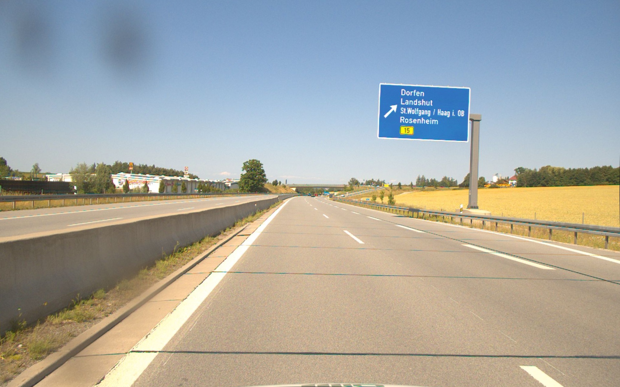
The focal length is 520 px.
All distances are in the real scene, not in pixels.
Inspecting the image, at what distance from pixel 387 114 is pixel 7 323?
1425 inches

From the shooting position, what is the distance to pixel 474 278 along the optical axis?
983cm

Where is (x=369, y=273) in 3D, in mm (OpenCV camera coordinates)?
(1061, 1552, 10208)

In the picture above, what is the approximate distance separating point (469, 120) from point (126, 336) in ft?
124

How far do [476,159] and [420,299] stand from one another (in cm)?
3436

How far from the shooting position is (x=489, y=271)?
1099cm

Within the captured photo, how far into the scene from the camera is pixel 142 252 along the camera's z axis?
32.3 feet

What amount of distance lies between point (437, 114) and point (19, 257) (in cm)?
3691

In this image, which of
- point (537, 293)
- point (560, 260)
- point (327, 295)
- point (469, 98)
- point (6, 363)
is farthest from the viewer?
point (469, 98)

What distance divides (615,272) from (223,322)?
9.19m

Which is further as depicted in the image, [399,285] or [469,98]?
[469,98]

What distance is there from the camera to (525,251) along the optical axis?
1567cm

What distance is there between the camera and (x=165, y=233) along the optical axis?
11.8 m

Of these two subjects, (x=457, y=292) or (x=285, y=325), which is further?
(x=457, y=292)

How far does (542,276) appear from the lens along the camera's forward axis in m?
10.4

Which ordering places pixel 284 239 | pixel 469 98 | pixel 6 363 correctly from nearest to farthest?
pixel 6 363, pixel 284 239, pixel 469 98

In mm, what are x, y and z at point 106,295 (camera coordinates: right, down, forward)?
(-2869, 1375, 7170)

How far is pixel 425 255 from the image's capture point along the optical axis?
13.6 meters

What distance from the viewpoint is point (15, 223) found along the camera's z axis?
20.0 metres

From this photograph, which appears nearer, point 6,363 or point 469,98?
point 6,363

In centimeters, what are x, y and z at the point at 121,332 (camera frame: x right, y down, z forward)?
(-215, 151, 580)

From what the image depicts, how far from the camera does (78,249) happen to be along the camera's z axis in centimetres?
719

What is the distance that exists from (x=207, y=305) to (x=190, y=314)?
0.47 m
